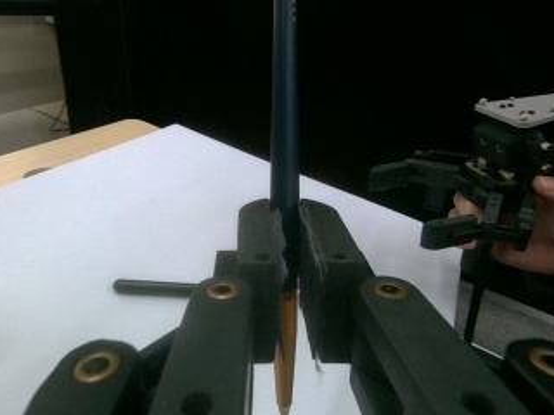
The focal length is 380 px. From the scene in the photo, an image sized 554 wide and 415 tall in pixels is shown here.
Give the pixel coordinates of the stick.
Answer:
(283, 104)

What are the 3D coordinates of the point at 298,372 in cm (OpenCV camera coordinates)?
(1.7, 13.1, 29.9)

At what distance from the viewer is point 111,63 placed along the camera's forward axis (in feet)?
4.461

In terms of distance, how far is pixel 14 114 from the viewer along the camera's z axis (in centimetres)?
183.5

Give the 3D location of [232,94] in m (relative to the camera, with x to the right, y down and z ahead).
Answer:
(-0.146, -0.370, 1.216)

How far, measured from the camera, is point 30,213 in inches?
15.00

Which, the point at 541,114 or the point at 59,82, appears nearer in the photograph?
the point at 541,114

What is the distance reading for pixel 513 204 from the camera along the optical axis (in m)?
0.315

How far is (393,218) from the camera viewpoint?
1.777 ft

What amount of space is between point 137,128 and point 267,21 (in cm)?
60.2

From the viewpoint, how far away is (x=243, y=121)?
1.238 meters

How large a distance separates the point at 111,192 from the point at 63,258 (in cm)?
12.7

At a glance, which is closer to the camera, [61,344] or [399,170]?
[61,344]

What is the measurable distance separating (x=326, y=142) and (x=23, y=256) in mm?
918

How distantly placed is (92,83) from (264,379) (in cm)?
139.6

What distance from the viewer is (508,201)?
1.034 feet

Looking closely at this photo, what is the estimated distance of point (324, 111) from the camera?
3.595 ft
